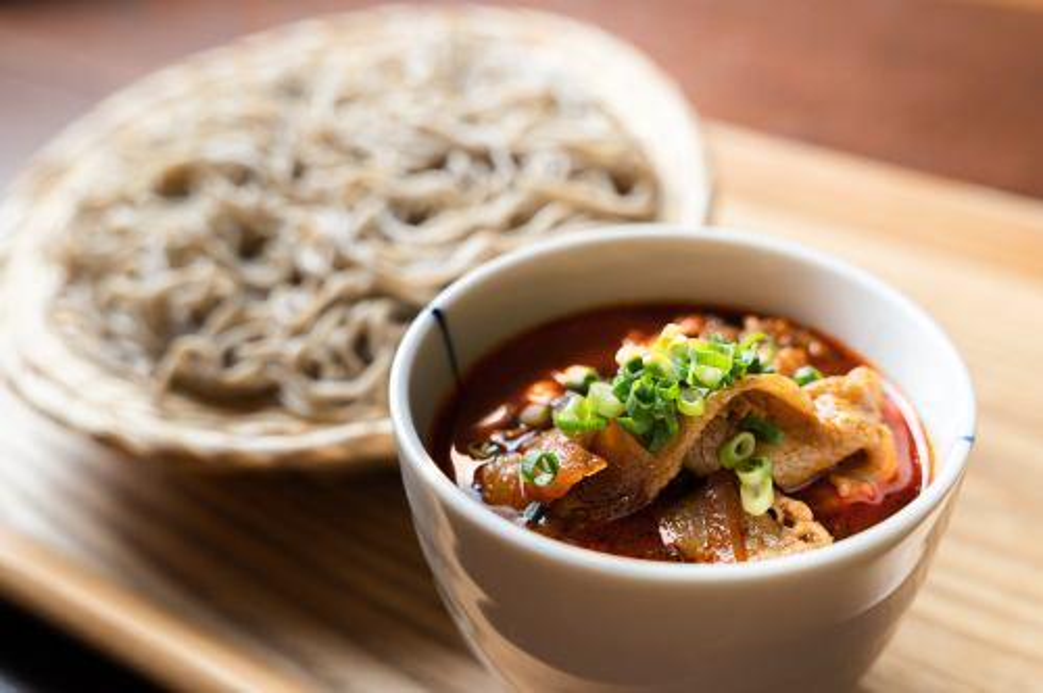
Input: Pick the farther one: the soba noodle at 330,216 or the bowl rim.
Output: the soba noodle
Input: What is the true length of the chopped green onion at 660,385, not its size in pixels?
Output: around 5 centimeters
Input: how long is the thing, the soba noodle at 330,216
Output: around 20 centimeters
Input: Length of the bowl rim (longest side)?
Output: around 11 centimeters
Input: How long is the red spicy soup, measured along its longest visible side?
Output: around 10 centimeters
